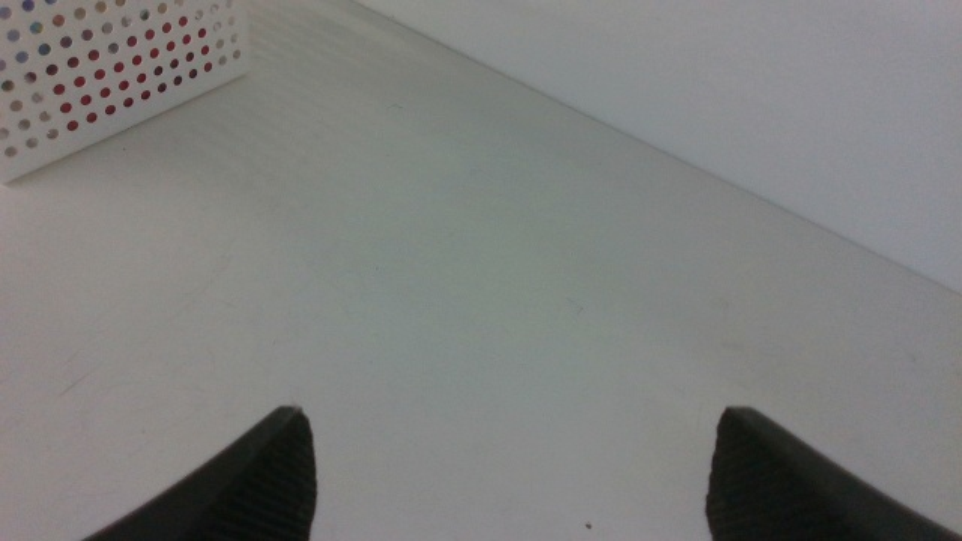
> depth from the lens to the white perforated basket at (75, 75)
528 mm
